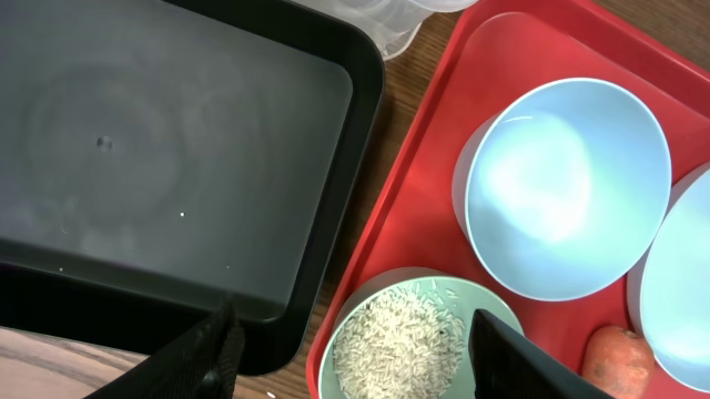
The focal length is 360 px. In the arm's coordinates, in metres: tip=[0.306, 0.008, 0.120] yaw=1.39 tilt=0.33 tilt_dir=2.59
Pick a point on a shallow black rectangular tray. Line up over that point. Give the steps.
Shallow black rectangular tray: pixel (78, 297)
Going straight down, the gripper lands at: (331, 238)
Error right in the image ≈ -0.144 m
Error up in the image ≈ -0.040 m
Image right, in the arm's axes = (cos(yaw), sin(yaw)) = (cos(1.39), sin(1.39)) = (0.180, 0.984)
Image up, in the arm's axes = (-sin(yaw), cos(yaw)) = (-0.984, 0.180)
Move = error right * image right + error up * image up = -0.144 * (0.180, 0.984) + (-0.040) * (-0.984, 0.180) = (0.013, -0.149) m
Target = tip + move = (0.306, 0.008) + (0.013, -0.149) = (0.319, -0.141) m
Length of the move = sqrt(0.013^2 + (-0.149)^2) = 0.150 m
Already lined up (within 0.02 m)? 0.150 >= 0.02, so no
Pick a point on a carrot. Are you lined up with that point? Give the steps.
Carrot: pixel (617, 369)
Going straight down, the gripper lands at: (331, 238)
Error right in the image ≈ 0.188 m
Error up in the image ≈ -0.095 m
Image right, in the arm's axes = (cos(yaw), sin(yaw)) = (cos(1.39), sin(1.39)) = (0.180, 0.984)
Image up, in the arm's axes = (-sin(yaw), cos(yaw)) = (-0.984, 0.180)
Move = error right * image right + error up * image up = 0.188 * (0.180, 0.984) + (-0.095) * (-0.984, 0.180) = (0.127, 0.168) m
Target = tip + move = (0.306, 0.008) + (0.127, 0.168) = (0.433, 0.176) m
Length of the move = sqrt(0.127^2 + 0.168^2) = 0.211 m
Lined up (within 0.02 m)? 0.211 >= 0.02, so no
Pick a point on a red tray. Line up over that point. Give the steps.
Red tray: pixel (526, 43)
Going straight down, the gripper lands at: (331, 238)
Error right in the image ≈ 0.122 m
Error up in the image ≈ 0.112 m
Image right, in the arm's axes = (cos(yaw), sin(yaw)) = (cos(1.39), sin(1.39)) = (0.180, 0.984)
Image up, in the arm's axes = (-sin(yaw), cos(yaw)) = (-0.984, 0.180)
Move = error right * image right + error up * image up = 0.122 * (0.180, 0.984) + 0.112 * (-0.984, 0.180) = (-0.088, 0.140) m
Target = tip + move = (0.306, 0.008) + (-0.088, 0.140) = (0.218, 0.148) m
Length of the move = sqrt((-0.088)^2 + 0.140^2) = 0.165 m
Already lined up (within 0.02 m)? 0.165 >= 0.02, so no
